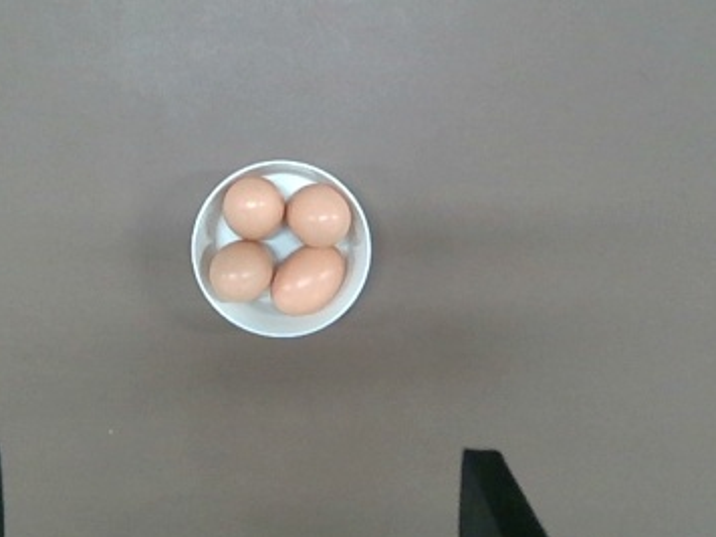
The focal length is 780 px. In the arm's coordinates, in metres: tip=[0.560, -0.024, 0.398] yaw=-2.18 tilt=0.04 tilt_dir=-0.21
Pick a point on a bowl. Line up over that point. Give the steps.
Bowl: at (259, 317)
Going straight down, the gripper lands at: (276, 228)
Error right in the image: about -0.012 m
Error up in the image: about -0.061 m
Image right, in the arm's axes = (cos(yaw), sin(yaw)) = (cos(-2.18), sin(-2.18)) = (-0.572, -0.820)
Image up, in the arm's axes = (-sin(yaw), cos(yaw)) = (0.820, -0.572)
Move = error right * image right + error up * image up = -0.012 * (-0.572, -0.820) + (-0.061) * (0.820, -0.572) = (-0.043, 0.045) m
Target = tip + move = (0.560, -0.024) + (-0.043, 0.045) = (0.517, 0.021) m
Distance to move = sqrt((-0.043)^2 + 0.045^2) = 0.062 m
Lined up before moving (within 0.02 m)? 0.062 >= 0.02, so no
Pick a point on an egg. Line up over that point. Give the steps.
Egg: at (309, 277)
Going straight down, the gripper lands at: (276, 228)
Error right in the image: about 0.022 m
Error up in the image: about -0.031 m
Image right, in the arm's axes = (cos(yaw), sin(yaw)) = (cos(-2.18), sin(-2.18)) = (-0.572, -0.820)
Image up, in the arm's axes = (-sin(yaw), cos(yaw)) = (0.820, -0.572)
Move = error right * image right + error up * image up = 0.022 * (-0.572, -0.820) + (-0.031) * (0.820, -0.572) = (-0.038, 0.000) m
Target = tip + move = (0.560, -0.024) + (-0.038, 0.000) = (0.522, -0.024) m
Distance to move = sqrt((-0.038)^2 + 0.000^2) = 0.038 m
Lined up before moving (within 0.02 m)? 0.038 >= 0.02, so no
